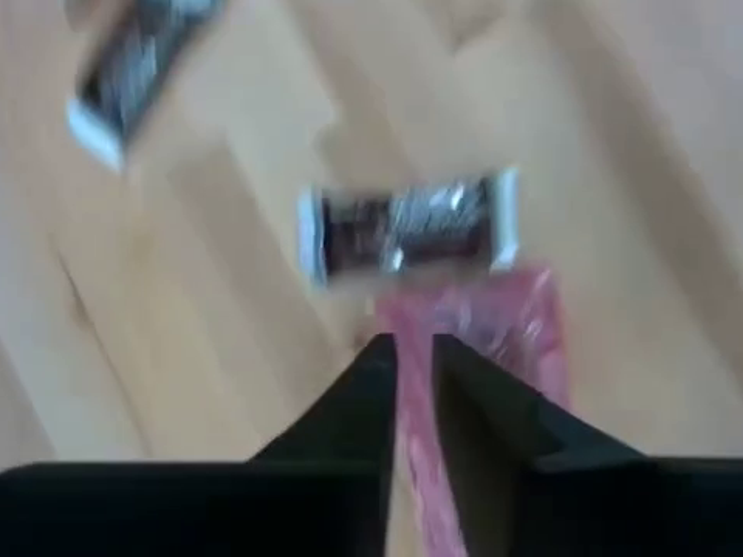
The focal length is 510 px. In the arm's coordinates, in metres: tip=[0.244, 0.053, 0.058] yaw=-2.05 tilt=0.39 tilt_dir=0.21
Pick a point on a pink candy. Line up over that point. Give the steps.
Pink candy: pixel (480, 334)
Spot straight below the gripper: (456, 319)
Error right in the image: about 0.008 m
Error up in the image: about -0.005 m
Image right, in the arm's axes = (cos(yaw), sin(yaw)) = (cos(-2.05), sin(-2.05)) = (-0.461, -0.887)
Image up, in the arm's axes = (-sin(yaw), cos(yaw)) = (0.887, -0.461)
Move = error right * image right + error up * image up = 0.008 * (-0.461, -0.887) + (-0.005) * (0.887, -0.461) = (-0.008, -0.005) m
Goal = tip + move = (0.244, 0.053) + (-0.008, -0.005) = (0.236, 0.048) m
Length of the move = sqrt((-0.008)^2 + (-0.005)^2) = 0.009 m
Lined up to begin with (within 0.02 m)? 0.009 < 0.02, so yes
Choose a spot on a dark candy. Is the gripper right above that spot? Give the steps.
Dark candy: pixel (410, 229)
Spot straight below the gripper: (456, 319)
Error right in the image: about -0.016 m
Error up in the image: about 0.030 m
Image right, in the arm's axes = (cos(yaw), sin(yaw)) = (cos(-2.05), sin(-2.05)) = (-0.461, -0.887)
Image up, in the arm's axes = (-sin(yaw), cos(yaw)) = (0.887, -0.461)
Move = error right * image right + error up * image up = -0.016 * (-0.461, -0.887) + 0.030 * (0.887, -0.461) = (0.034, 0.000) m
Goal = tip + move = (0.244, 0.053) + (0.034, 0.000) = (0.278, 0.053) m
Length of the move = sqrt(0.034^2 + 0.000^2) = 0.034 m
Lined up (within 0.02 m)? 0.034 >= 0.02, so no
